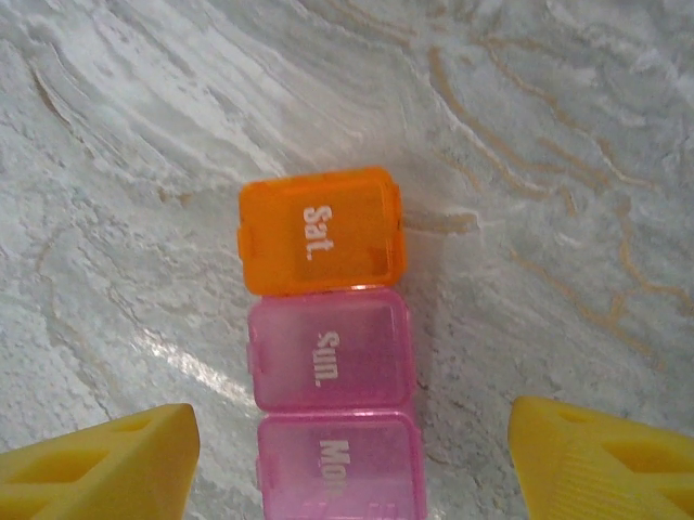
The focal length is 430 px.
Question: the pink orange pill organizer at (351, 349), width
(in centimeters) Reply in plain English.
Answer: Around 2.6 cm across.

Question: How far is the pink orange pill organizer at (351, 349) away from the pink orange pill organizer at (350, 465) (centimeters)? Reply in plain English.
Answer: About 2.5 cm, straight-line.

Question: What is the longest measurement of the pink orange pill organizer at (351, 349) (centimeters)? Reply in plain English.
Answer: Probably 3.8 cm.

